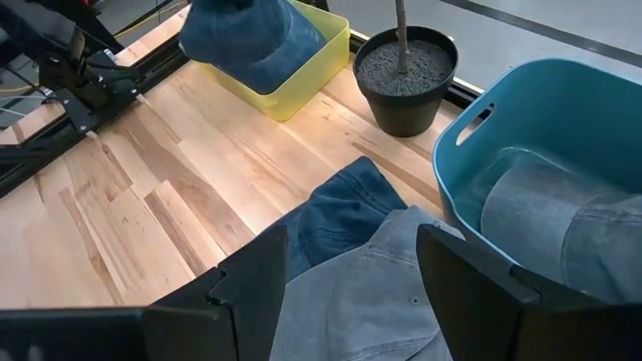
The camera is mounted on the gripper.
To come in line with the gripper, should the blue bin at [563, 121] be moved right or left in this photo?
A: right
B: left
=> B: left
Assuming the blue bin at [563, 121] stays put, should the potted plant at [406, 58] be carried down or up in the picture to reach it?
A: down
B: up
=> A: down
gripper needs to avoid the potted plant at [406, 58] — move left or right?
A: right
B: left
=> B: left
